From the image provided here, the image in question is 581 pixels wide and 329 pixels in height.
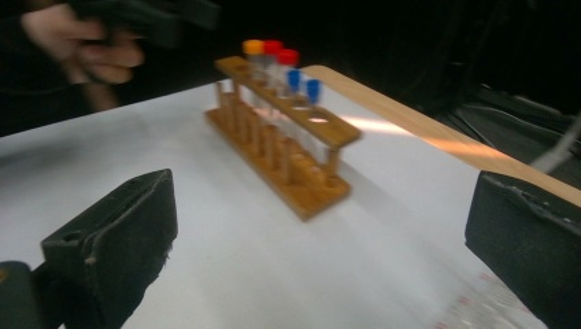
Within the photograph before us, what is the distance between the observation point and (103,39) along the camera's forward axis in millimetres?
279

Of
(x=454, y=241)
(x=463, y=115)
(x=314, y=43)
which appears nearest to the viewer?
(x=454, y=241)

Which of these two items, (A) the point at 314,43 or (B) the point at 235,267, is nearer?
(B) the point at 235,267

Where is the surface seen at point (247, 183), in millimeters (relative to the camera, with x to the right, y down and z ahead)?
(-49, 22, 346)

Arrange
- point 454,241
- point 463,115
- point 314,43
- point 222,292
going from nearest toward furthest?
point 222,292, point 454,241, point 314,43, point 463,115

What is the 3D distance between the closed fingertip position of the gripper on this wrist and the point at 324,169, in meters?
0.232

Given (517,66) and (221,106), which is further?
(517,66)

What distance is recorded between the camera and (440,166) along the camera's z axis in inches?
14.77

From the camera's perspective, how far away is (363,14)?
1.399 metres

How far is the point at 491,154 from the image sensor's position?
1.409ft

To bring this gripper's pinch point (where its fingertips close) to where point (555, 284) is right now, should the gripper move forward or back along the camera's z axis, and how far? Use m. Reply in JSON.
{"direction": "back", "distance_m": 0.050}

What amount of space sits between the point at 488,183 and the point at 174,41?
238 millimetres

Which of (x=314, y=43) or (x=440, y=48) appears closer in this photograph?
(x=440, y=48)

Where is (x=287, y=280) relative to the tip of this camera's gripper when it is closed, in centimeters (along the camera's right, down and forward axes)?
(-1.1, 9.3, 14.3)

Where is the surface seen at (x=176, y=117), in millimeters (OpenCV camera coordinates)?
(-175, -72, 457)

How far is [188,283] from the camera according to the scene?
0.825ft

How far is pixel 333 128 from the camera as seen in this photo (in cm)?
28.4

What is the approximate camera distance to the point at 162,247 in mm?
79

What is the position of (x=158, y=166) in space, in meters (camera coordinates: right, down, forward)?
(-0.162, 0.003, 0.366)

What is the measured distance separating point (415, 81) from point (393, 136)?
3.899 ft

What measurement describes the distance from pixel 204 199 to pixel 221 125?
126 mm

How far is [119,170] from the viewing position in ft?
1.179

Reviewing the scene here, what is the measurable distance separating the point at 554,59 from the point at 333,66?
1.221 m

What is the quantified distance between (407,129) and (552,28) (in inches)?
69.87

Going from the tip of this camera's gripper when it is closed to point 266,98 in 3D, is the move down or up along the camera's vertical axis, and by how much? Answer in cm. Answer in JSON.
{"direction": "up", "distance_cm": 8.1}

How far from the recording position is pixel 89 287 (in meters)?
0.056

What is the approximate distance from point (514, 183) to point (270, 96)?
0.920 ft
